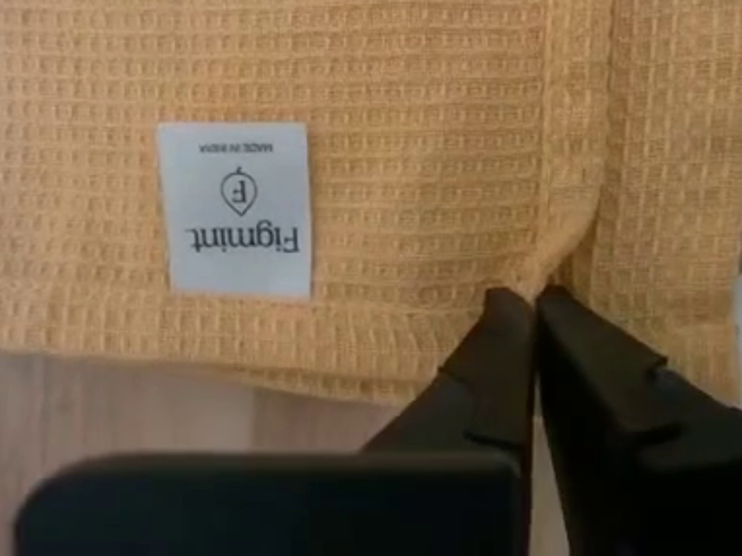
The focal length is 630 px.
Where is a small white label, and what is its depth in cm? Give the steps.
Location: (236, 179)
Endpoints: (235, 123), (235, 292)
Apparent size = 292 − 123 = 169 px
Real size ≈ 3.2 cm
Depth = focal length × real size ÷ apparent size = 630 × 3.2 ÷ 169 = 11.9 cm
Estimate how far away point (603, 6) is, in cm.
11.1
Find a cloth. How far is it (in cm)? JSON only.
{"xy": [482, 10], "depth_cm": 11.3}
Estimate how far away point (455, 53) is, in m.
0.11
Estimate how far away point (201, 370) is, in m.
0.12
